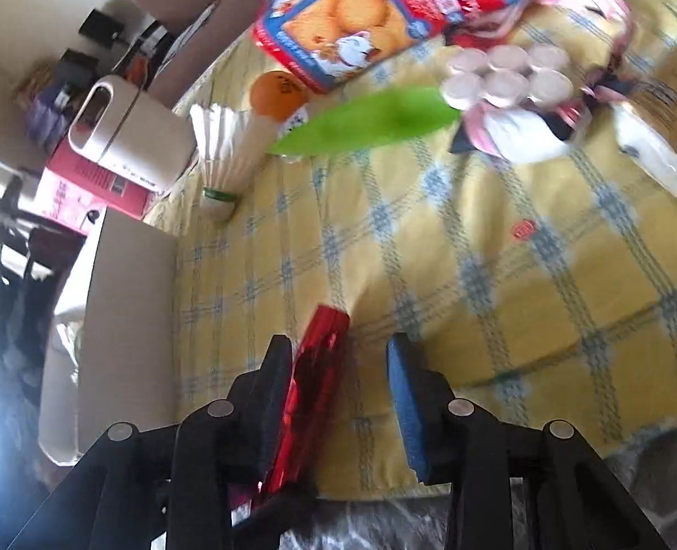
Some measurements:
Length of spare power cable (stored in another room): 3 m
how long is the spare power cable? The spare power cable is 3 m long.
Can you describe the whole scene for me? A black two-fingered gripper is reaching over a yellow and blue plaid cloth, with a shiny red object between its fingers. Further back on the cloth are a shuttlecock, an orange ball, a flat green leaf-shaped item and a colorful snack package. An open white box sits along the left side.
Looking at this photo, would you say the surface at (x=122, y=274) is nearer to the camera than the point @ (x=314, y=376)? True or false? False
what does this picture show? It shows a robot gripper's view of a plaid-covered surface with assorted small items on it, including a shiny red object near the fingers.
